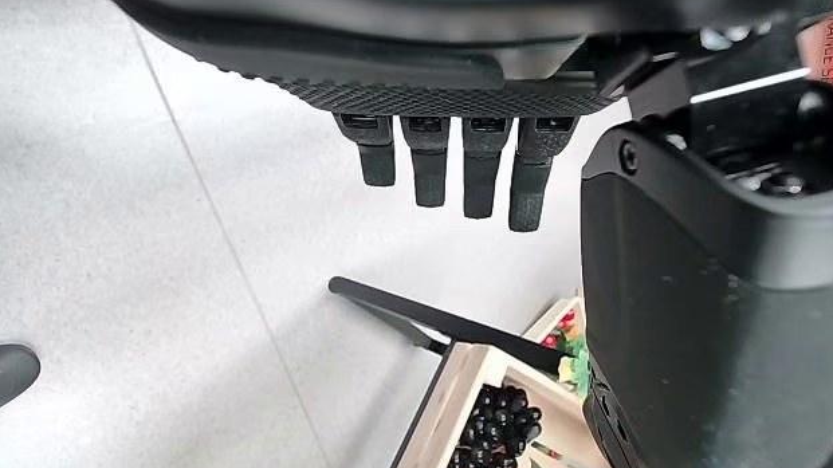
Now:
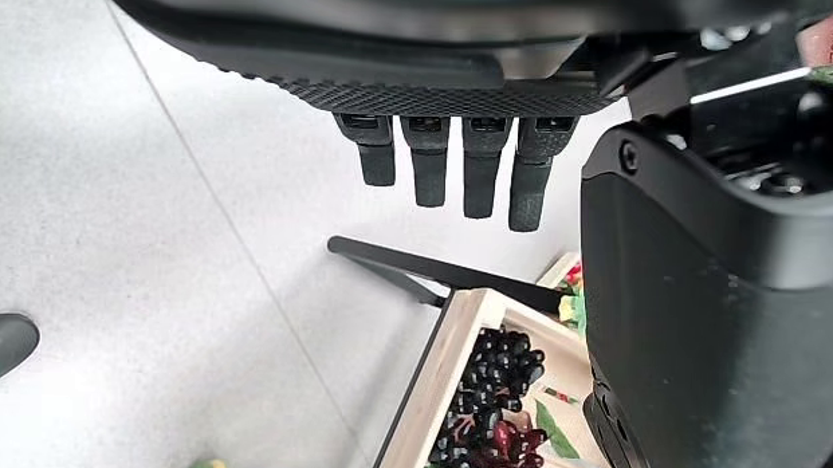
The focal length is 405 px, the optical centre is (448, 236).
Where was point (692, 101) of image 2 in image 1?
on the gripper
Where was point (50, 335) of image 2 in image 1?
[50, 368]
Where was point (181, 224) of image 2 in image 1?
[190, 261]
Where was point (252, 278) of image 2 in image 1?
[253, 316]
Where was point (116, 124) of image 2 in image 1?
[139, 163]
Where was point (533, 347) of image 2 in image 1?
[530, 404]
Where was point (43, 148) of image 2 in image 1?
[66, 183]
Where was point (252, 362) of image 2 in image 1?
[245, 402]
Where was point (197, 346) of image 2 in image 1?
[192, 384]
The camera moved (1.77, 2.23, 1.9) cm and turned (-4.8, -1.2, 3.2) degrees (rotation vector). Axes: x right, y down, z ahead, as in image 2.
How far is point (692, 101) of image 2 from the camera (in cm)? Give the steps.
In image 1: it moves with the camera, so can't triangulate
Estimated depth: about 5.7 cm
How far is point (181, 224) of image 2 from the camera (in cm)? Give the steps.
In image 1: (190, 261)
Lens distortion: small
Corrected for the turn = (190, 261) rotated by (4.8, 1.2, -3.2) degrees = (203, 241)
Disparity in x = 203 - 181 = 22 px
Pixels from centre = 203 - 448 = -245 px
Depth = (focal length * move right - pixels from centre * move ahead) / disparity = (405 * 1.77 - (-245) * 1.9) / 22 = (716.85 - (-465.5)) / 22 = 1182.35 / 22 = 53.7 cm
